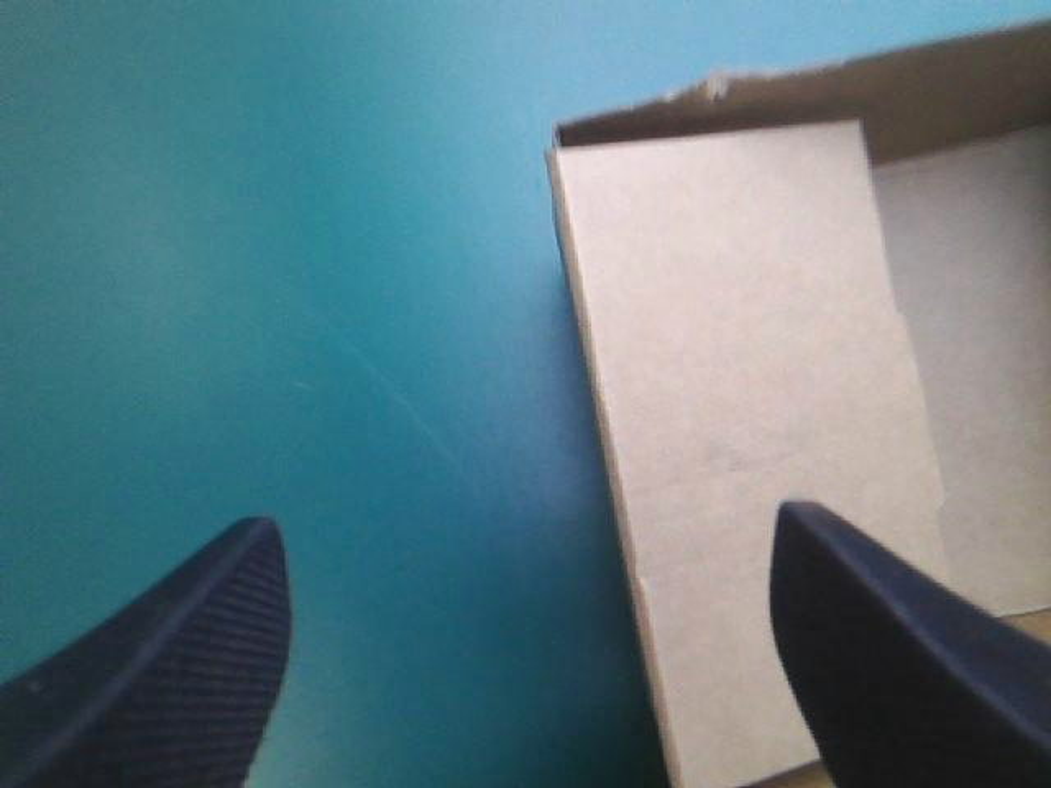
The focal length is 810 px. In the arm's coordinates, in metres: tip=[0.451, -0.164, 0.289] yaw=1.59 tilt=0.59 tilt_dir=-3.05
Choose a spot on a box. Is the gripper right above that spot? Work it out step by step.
Box: pixel (808, 253)
Where the gripper would land: (554, 548)
Offset right in the image ≈ 0.076 m
Offset up in the image ≈ 0.080 m
Image right, in the arm's axes = (cos(yaw), sin(yaw)) = (cos(1.59), sin(1.59)) = (-0.019, 1.000)
Image up, in the arm's axes = (-sin(yaw), cos(yaw)) = (-1.000, -0.019)
Move = offset right * image right + offset up * image up = 0.076 * (-0.019, 1.000) + 0.080 * (-1.000, -0.019) = (-0.081, 0.074) m
Goal = tip + move = (0.451, -0.164) + (-0.081, 0.074) = (0.370, -0.090) m
Length of the move = sqrt((-0.081)^2 + 0.074^2) = 0.110 m
Lined up (within 0.02 m)? 0.110 >= 0.02, so no
